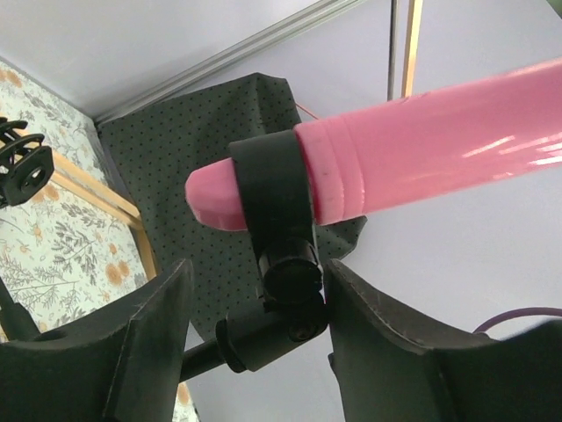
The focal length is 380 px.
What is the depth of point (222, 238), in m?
0.731
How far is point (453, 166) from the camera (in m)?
0.114
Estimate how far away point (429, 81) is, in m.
0.750
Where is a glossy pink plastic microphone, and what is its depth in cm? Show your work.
Position in the image: (453, 138)
Edge pixels: (464, 85), (488, 181)
Size in pixels = sqrt((488 - 464)**2 + (181 - 85)**2) = 99 px
True size ~ 3.1 cm
Distance = focal length * true size / size in pixels = 380 * 3.1 / 99 = 11.9 cm
